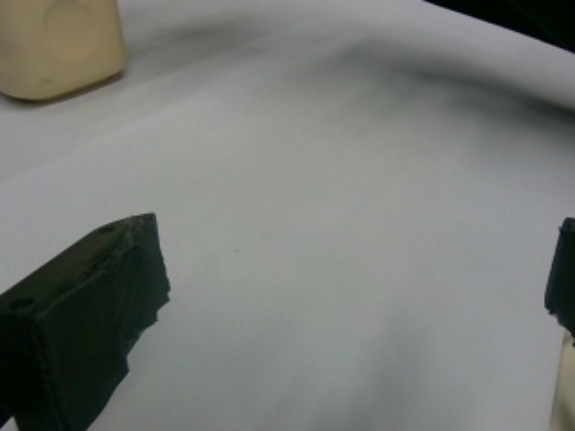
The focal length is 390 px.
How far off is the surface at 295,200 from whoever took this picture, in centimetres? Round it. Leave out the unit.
22

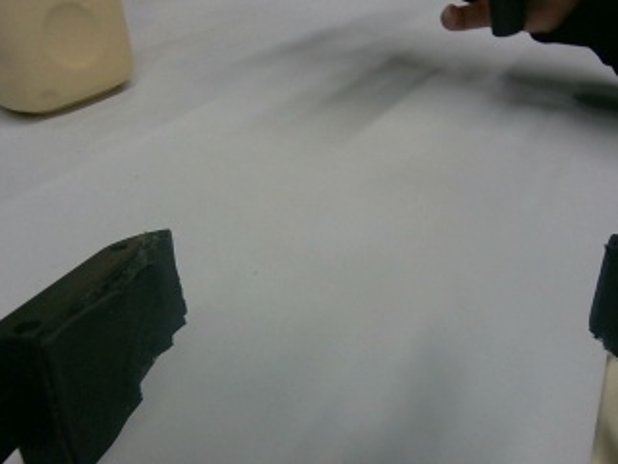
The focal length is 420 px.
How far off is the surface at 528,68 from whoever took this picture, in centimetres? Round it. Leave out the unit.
38

